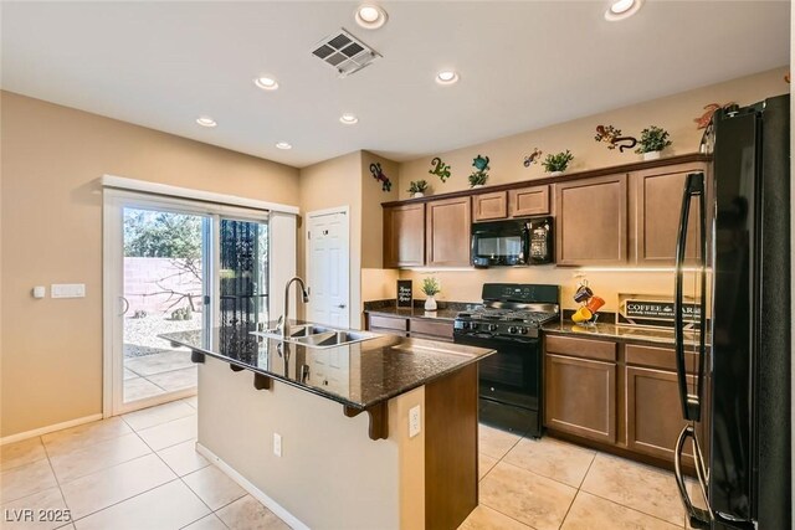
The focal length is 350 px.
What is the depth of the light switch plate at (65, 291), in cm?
313.5
